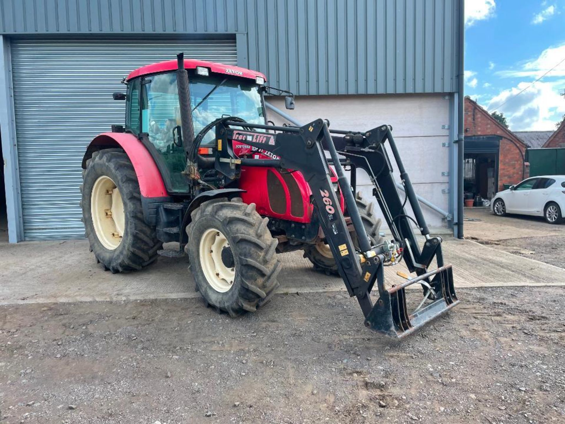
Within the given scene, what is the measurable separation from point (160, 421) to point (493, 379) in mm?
2216

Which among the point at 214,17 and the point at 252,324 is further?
the point at 214,17

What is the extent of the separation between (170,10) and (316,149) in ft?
20.3

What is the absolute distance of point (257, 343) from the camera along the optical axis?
340 centimetres

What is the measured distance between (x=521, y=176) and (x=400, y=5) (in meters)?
14.2

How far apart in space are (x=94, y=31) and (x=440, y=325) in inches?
320

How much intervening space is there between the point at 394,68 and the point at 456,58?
1.33m

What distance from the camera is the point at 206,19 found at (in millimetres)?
8086

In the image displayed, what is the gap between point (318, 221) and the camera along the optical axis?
4012 mm

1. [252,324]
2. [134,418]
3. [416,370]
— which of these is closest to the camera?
[134,418]

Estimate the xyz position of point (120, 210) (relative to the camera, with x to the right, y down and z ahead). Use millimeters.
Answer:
(-2396, -28, 5957)

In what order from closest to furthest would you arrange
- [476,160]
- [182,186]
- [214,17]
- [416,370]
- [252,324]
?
[416,370], [252,324], [182,186], [214,17], [476,160]

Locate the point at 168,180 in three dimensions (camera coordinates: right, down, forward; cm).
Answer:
(-138, -39, 488)

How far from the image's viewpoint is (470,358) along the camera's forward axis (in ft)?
10.1

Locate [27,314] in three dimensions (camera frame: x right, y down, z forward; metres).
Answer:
(-2.61, 1.05, 4.12)

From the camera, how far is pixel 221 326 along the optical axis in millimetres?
3732

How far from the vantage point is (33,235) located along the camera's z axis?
8.43 meters

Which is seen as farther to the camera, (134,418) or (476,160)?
(476,160)

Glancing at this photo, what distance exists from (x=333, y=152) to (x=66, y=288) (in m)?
3.76

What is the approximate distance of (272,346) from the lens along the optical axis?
334cm

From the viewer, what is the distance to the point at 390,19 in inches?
324

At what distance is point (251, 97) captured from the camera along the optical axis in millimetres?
5098

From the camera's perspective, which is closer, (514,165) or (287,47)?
(287,47)
